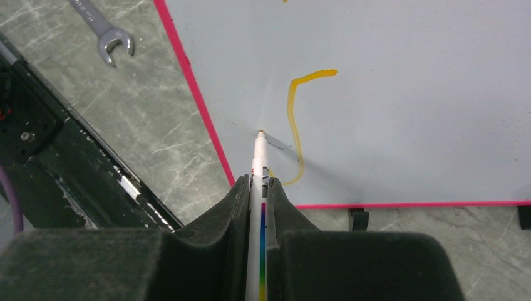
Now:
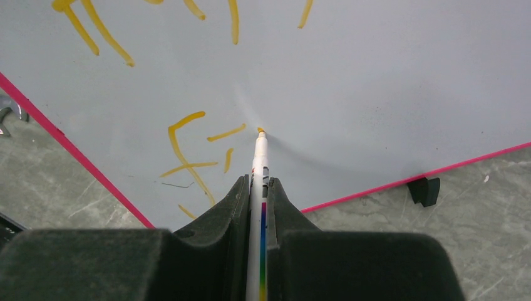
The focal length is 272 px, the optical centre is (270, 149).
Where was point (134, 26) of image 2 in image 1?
out of view
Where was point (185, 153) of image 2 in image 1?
[296, 112]
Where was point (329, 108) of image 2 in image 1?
[475, 95]
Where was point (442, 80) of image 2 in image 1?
out of view
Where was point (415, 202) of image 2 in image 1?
[522, 228]
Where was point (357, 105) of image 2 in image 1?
[513, 97]
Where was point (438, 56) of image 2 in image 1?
out of view
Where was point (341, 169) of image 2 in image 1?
[453, 169]
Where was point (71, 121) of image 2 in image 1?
[202, 52]
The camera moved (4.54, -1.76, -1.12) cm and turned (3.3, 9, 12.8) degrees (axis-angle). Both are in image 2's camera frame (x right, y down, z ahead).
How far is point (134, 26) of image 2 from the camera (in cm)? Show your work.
Same point in image 1: out of view, so can't triangulate
Depth by eye ≈ 13.4 cm
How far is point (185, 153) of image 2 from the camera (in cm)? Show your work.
Same point in image 1: (296, 112)
Lens distortion: small
With the camera's turn undone = (296, 112) rotated by (-3.3, -9, -12.8) degrees = (246, 128)
Disparity in x = 246 - 185 = 61 px
Pixels from centre = 246 - 270 = -24 px
Depth = (focal length * move right - pixels from centre * move ahead) / disparity = (272 * 4.54 - (-24) * (-1.12)) / 61 = (1234.88 - 26.88) / 61 = 1208 / 61 = 19.8 cm
